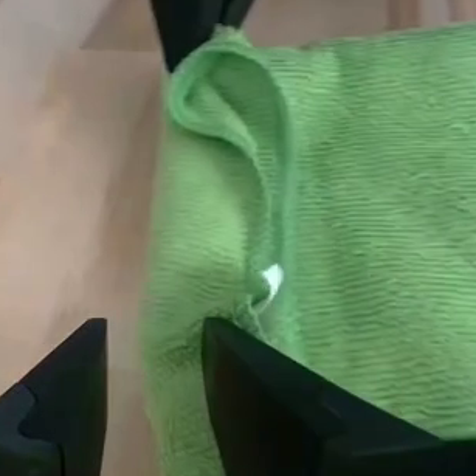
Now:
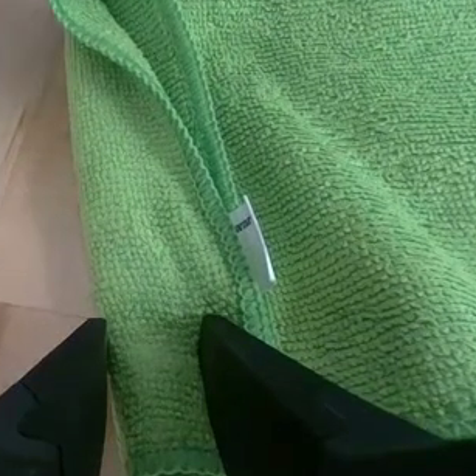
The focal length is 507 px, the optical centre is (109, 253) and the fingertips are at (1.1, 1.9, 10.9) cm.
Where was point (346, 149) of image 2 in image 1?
[426, 226]
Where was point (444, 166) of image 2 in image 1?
out of view
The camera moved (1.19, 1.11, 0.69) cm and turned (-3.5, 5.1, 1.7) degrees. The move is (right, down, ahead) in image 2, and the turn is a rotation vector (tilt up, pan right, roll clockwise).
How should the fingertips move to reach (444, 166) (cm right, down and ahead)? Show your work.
Match in image 1: out of view, so can't triangulate
Depth ~ 12.2 cm
Right of the camera = (x - centre x) * depth / focal length = (444 - 109) * 12.2 / 507 = 8.1 cm
Down from the camera = (y - centre y) * depth / focal length = (166 - 253) * 12.2 / 507 = -2.1 cm
From the fingertips = (right, down, depth) - fingertips = (8.1, -2.1, 12.2) - (1.1, 1.9, 10.9) = (7.0, -4.0, 1.3) cm
Is that point where the fingertips would close? no
